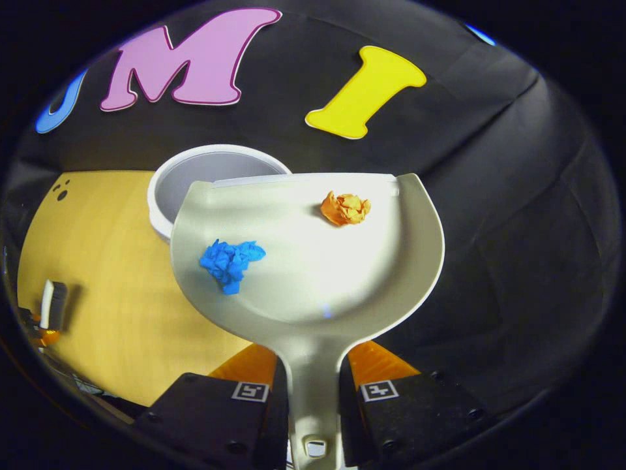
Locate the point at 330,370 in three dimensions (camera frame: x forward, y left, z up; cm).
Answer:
(8.8, -1.0, -8.0)

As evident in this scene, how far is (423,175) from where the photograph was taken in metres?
0.568

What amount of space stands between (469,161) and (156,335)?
3.013 feet

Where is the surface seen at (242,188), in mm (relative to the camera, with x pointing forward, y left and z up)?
(185, 66, 50)

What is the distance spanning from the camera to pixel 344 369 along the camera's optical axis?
8.5 centimetres

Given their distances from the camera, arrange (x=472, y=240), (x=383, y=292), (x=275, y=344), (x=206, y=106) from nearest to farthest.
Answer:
(x=275, y=344) < (x=383, y=292) < (x=206, y=106) < (x=472, y=240)

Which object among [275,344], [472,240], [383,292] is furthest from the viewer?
[472,240]

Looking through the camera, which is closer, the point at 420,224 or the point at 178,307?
the point at 420,224

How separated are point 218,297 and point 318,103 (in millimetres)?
449

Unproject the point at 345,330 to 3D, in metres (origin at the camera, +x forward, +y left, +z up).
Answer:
(0.121, -0.021, -0.070)

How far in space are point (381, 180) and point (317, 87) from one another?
322mm

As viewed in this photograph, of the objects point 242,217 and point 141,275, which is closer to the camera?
point 242,217

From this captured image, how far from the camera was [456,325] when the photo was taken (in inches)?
19.95

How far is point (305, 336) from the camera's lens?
12.0 centimetres

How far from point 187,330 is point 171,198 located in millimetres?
291

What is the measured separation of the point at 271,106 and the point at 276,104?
0.041ft

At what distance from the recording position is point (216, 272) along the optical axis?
0.151 m

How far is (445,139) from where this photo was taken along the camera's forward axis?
0.429m

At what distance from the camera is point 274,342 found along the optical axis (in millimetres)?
107

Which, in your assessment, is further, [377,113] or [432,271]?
[377,113]

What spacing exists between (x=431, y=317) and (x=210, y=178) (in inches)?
30.72

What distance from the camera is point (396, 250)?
0.532ft

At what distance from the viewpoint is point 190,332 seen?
0.324 m
